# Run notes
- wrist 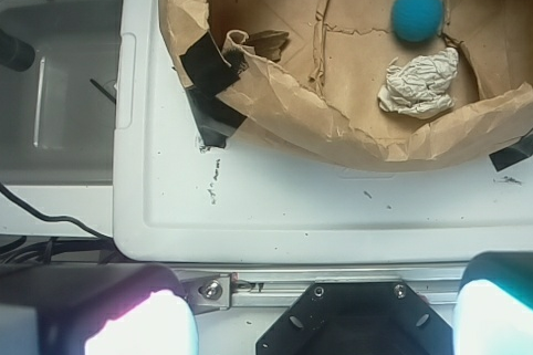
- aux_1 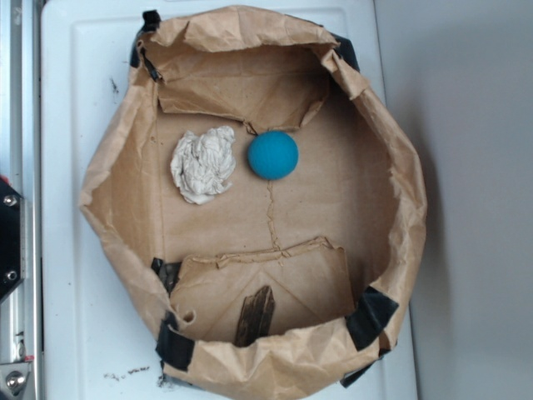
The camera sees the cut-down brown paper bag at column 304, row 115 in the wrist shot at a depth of 0.173 m.
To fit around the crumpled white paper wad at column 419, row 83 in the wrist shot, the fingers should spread 0.049 m.
